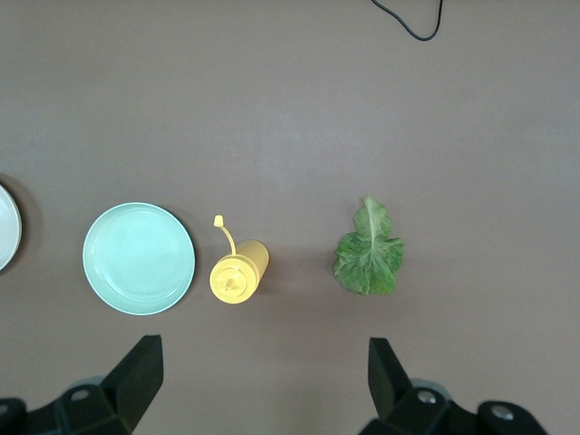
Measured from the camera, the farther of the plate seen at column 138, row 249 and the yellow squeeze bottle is the plate.
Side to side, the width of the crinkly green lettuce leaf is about 109mm.
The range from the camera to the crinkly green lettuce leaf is 597mm.
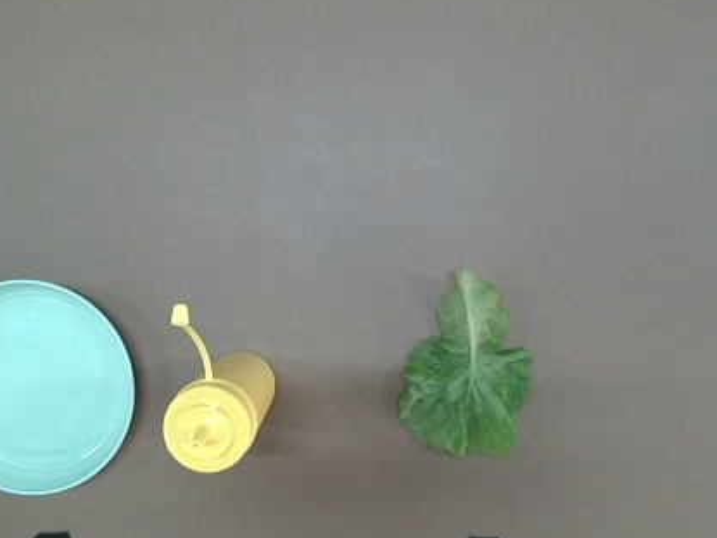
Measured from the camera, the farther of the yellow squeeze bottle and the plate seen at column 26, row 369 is the plate.
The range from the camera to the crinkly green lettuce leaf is 598mm.
